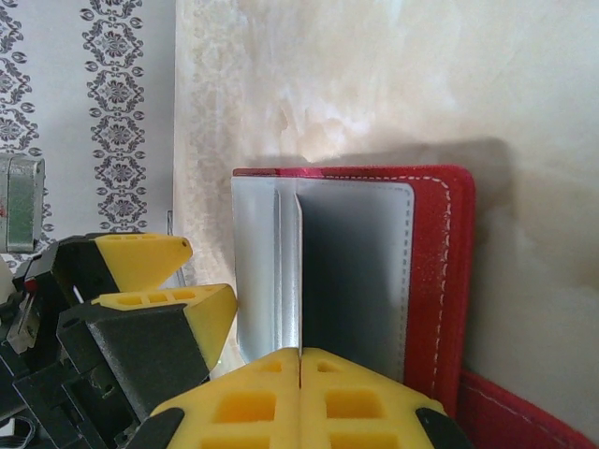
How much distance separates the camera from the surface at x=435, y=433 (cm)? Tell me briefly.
The distance from the camera to the surface at x=435, y=433 is 5.7cm.
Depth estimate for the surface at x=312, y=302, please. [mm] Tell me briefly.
In this image, the depth of the surface at x=312, y=302 is roughly 122mm.
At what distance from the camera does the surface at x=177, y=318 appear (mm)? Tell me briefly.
Measured from the camera, the surface at x=177, y=318 is 154mm away.
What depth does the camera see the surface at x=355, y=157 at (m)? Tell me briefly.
The z-distance from the camera to the surface at x=355, y=157 is 0.110m.
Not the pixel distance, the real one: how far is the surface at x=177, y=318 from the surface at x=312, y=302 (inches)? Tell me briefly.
Between the surface at x=177, y=318 and the surface at x=312, y=302, the distance is 2.6in.
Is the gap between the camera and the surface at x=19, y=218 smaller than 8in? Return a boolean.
True
